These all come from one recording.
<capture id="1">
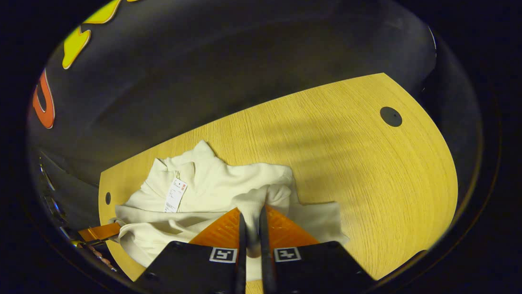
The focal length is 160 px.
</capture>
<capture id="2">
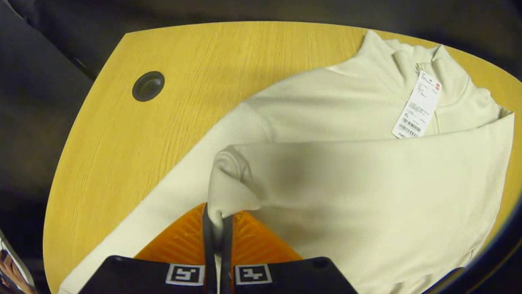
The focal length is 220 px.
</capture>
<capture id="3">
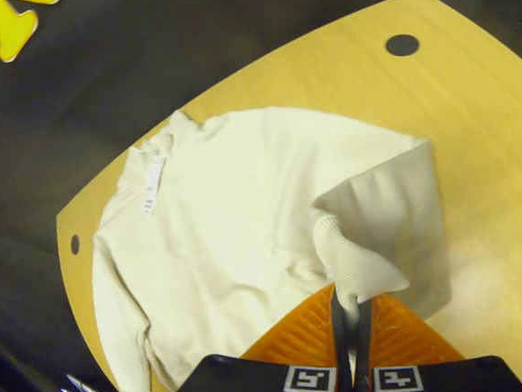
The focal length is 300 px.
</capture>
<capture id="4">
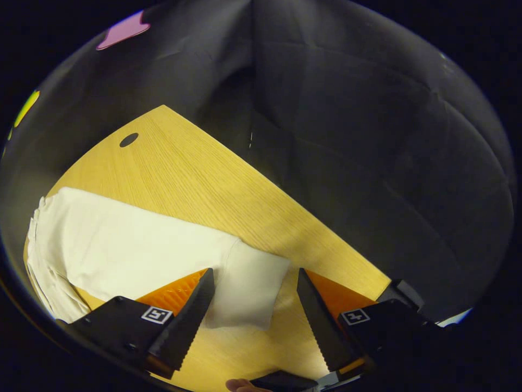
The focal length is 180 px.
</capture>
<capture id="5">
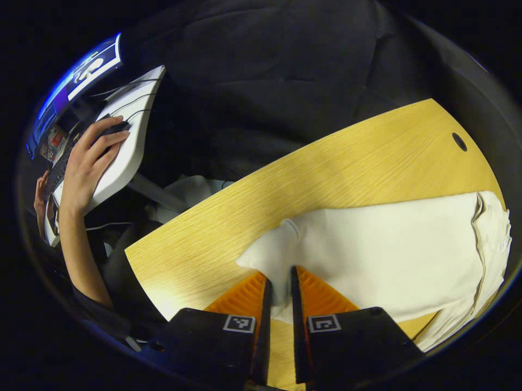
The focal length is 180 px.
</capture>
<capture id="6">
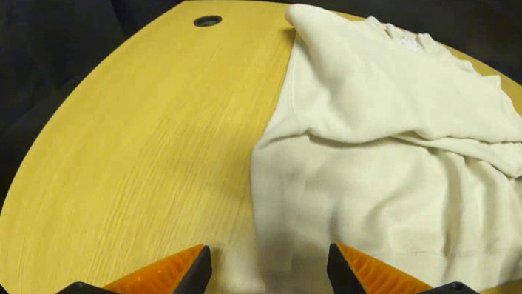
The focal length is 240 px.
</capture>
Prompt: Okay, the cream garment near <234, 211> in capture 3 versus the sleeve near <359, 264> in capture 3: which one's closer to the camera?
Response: the sleeve

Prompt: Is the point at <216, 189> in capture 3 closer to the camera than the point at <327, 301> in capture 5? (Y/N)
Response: N

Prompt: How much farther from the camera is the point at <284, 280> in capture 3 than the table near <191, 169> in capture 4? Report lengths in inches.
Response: 3.4 in

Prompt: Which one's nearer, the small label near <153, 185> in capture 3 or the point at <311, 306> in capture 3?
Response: the point at <311, 306> in capture 3

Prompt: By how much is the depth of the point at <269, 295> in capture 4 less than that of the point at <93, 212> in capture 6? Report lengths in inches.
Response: 1.0 in

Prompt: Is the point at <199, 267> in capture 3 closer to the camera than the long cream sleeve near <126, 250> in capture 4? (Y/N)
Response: N

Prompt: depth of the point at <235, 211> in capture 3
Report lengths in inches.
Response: 16.3 in

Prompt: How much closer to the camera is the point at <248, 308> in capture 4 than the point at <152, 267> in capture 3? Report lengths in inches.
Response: 13.4 in

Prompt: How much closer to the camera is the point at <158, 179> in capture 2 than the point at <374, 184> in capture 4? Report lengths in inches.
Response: 10.0 in

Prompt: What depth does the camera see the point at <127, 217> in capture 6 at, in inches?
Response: 6.6 in

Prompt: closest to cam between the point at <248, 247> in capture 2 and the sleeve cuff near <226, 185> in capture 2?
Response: the point at <248, 247> in capture 2

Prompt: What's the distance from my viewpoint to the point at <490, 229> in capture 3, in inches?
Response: 9.6 in

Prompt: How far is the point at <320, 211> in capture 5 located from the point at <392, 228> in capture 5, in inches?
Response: 3.0 in

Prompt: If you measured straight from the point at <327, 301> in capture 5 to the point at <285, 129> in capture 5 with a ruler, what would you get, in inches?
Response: 30.7 in

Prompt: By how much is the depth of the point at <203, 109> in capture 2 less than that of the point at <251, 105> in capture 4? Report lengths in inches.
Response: 16.5 in

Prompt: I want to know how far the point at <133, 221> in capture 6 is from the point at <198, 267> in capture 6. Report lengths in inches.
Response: 3.7 in

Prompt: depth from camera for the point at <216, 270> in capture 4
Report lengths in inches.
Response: 6.2 in

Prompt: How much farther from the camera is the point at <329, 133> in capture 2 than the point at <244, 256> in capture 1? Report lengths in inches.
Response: 5.9 in

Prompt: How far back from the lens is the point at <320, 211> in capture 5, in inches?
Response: 5.5 in

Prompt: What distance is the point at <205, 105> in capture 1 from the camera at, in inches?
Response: 9.8 in

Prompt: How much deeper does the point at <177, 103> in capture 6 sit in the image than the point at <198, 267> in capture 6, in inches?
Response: 5.1 in

